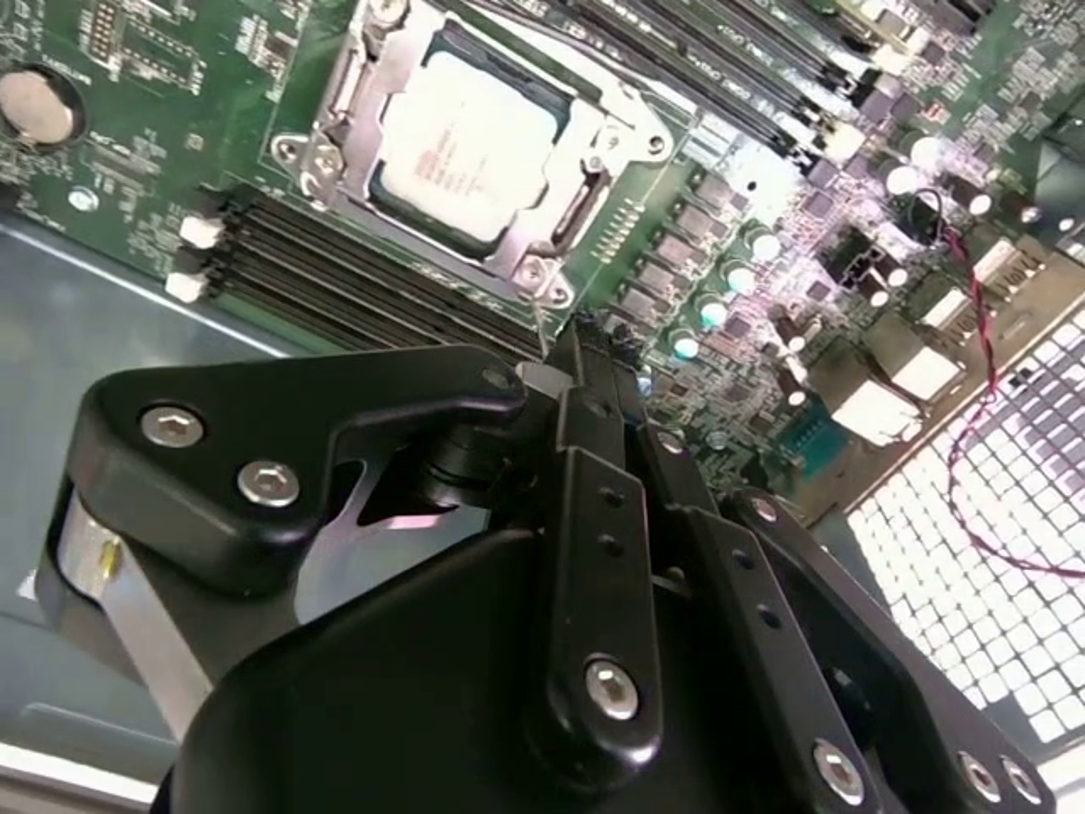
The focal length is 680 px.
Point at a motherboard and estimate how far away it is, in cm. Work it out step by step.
Location: (736, 178)
Edge pixels: (89, 247), (1053, 247)
Apparent span = 1053 - 89 = 964 px
Physical span ≈ 29.9 cm
Depth = focal length × physical span / apparent span = 680 × 29.9 / 964 = 21.1 cm
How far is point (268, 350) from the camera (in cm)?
23.1
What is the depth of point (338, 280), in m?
0.220
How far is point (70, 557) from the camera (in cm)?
7.6
